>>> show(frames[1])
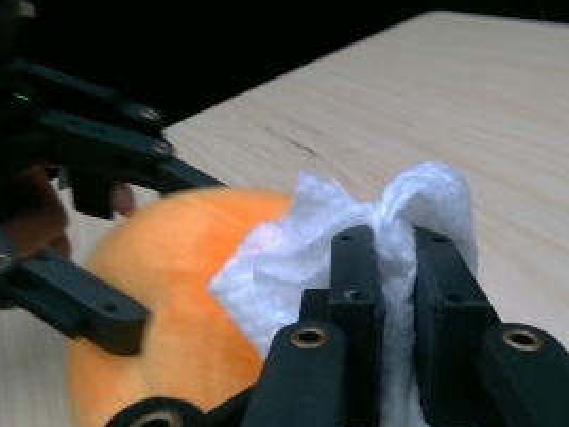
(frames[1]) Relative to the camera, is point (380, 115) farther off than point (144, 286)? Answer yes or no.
yes
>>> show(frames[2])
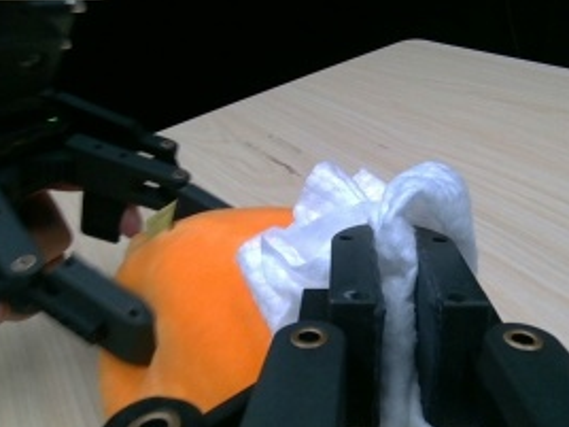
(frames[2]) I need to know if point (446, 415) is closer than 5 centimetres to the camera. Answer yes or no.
no
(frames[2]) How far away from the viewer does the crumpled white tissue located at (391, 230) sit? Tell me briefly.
Close to 9.1 centimetres.
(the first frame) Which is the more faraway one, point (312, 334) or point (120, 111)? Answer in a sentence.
Point (120, 111), it's more distant.
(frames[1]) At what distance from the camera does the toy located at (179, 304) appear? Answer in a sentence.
It's 11.9 centimetres away.
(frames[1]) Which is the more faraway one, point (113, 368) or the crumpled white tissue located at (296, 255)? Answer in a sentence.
Point (113, 368) is deeper.
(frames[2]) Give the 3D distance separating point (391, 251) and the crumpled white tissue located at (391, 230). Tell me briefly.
About 0.4 centimetres, straight-line.
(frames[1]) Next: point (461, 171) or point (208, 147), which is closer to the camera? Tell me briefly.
Point (461, 171).
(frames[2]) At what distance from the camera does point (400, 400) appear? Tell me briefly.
About 7.7 centimetres from the camera.
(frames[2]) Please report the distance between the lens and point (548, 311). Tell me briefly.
About 23.0 centimetres.
